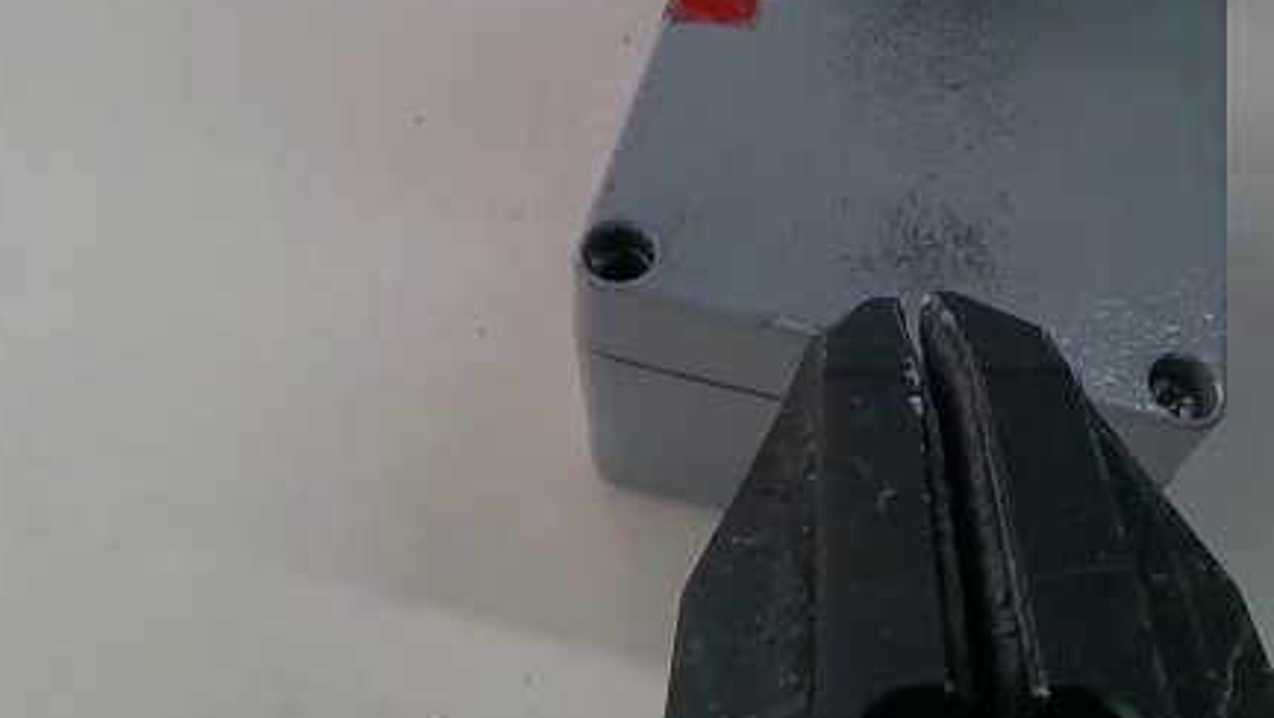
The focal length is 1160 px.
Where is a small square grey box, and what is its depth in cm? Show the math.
Position in the image: (925, 83)
Opposite edges: (608, 172), (1223, 178)
Size in pixels = sqrt((1223 - 608)**2 + (178 - 172)**2) = 615 px
Actual size ~ 6.9 cm
Distance from the camera = focal length * actual size / size in pixels = 1160 * 6.9 / 615 = 13.0 cm
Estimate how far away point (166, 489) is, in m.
0.14
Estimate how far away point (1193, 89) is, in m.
0.14
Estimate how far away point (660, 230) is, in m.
0.12
